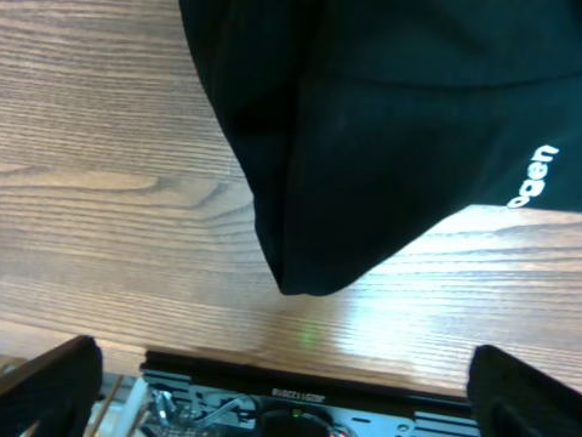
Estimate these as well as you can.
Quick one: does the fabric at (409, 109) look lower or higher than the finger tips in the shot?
higher
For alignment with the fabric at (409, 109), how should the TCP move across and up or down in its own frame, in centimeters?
right 5.7 and up 3.8
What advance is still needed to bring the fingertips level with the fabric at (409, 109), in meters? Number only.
0.115
